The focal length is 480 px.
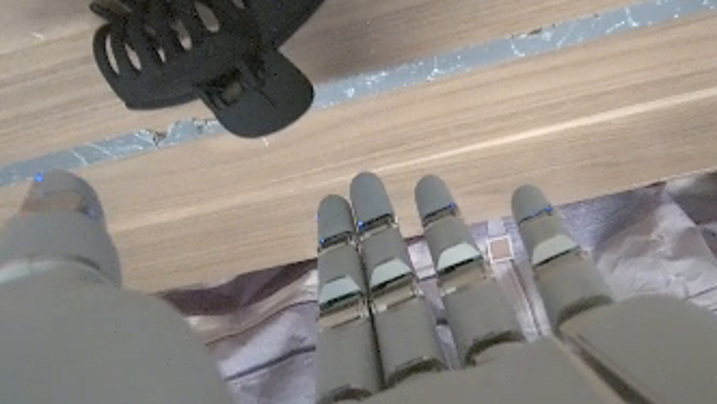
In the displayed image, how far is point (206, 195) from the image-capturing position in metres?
0.344

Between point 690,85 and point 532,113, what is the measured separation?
0.338 ft

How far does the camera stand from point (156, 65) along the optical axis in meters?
0.170

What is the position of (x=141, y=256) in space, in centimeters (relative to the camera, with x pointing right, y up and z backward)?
(-18.6, -4.5, -42.6)

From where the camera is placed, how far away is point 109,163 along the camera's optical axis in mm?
289

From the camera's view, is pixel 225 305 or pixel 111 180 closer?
pixel 111 180

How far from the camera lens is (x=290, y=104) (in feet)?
0.559

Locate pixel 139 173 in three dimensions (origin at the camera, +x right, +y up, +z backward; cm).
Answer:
(-13.0, 1.4, -30.2)

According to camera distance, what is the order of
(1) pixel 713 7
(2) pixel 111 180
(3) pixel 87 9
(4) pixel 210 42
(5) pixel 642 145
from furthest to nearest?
(5) pixel 642 145 → (2) pixel 111 180 → (1) pixel 713 7 → (3) pixel 87 9 → (4) pixel 210 42

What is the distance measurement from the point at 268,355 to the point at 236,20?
392 mm

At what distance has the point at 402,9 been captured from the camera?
21.4cm

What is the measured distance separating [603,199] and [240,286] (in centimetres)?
39.5

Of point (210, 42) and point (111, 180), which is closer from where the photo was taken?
point (210, 42)

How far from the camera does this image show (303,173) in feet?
1.102

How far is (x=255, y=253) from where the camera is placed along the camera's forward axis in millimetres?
469

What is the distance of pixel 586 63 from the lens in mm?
269

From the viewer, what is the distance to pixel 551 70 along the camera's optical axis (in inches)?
10.61

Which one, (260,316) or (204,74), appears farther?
(260,316)

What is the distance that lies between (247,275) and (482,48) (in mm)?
374

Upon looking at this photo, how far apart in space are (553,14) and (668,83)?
0.125 meters

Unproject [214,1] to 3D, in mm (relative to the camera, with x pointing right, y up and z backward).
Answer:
(-43, 54, -157)

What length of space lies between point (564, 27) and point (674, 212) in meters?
0.310

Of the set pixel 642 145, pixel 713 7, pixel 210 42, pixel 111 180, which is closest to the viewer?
pixel 210 42
